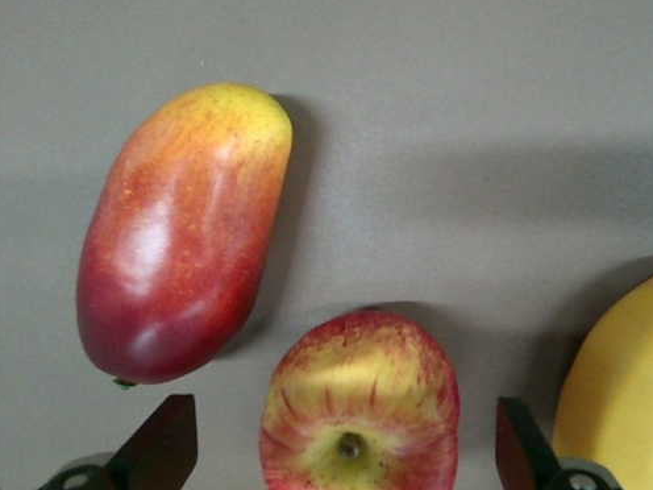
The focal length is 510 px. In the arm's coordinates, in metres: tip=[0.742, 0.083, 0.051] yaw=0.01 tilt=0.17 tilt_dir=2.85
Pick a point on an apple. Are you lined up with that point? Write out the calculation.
Apple: at (360, 426)
Spot straight below the gripper: (346, 425)
Error right in the image ≈ 0.007 m
Error up in the image ≈ 0.005 m
Image right, in the arm's axes = (cos(yaw), sin(yaw)) = (cos(0.01), sin(0.01)) = (1.000, 0.010)
Image up, in the arm's axes = (-sin(yaw), cos(yaw)) = (-0.010, 1.000)
Move = error right × image right + error up × image up = 0.007 × (1.000, 0.010) + 0.005 × (-0.010, 1.000) = (0.007, 0.005) m
Target = tip + move = (0.742, 0.083) + (0.007, 0.005) = (0.749, 0.088) m
Distance to move = √(0.007² + 0.005²) = 0.009 m
Lined up (within 0.02 m)? 0.009 < 0.02, so yes
